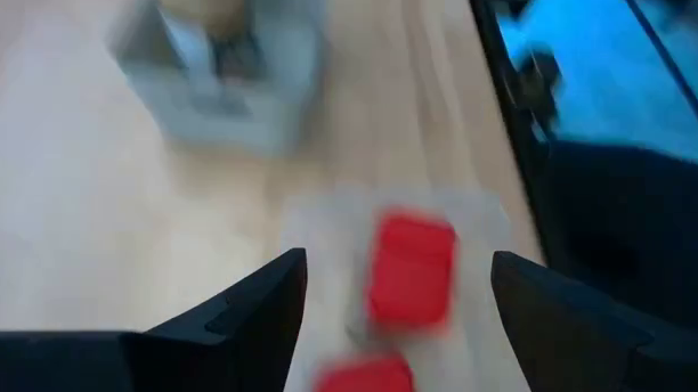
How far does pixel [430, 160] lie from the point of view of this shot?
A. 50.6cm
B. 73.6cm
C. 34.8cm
C
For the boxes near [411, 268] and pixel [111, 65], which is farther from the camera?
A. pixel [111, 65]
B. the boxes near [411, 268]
A
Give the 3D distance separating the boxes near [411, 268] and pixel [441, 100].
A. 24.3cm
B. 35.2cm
A
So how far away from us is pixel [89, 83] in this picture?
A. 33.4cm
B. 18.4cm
A
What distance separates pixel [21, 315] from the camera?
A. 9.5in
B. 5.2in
A
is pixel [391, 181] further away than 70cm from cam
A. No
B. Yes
A
